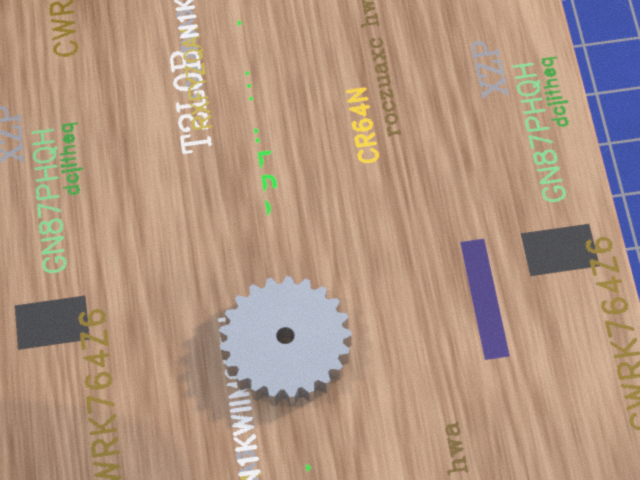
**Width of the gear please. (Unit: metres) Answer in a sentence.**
To grasp the gear, the gripper must open about 0.052 m.

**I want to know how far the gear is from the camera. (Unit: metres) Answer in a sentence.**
Looking through the camera, the gear is about 0.690 m away.

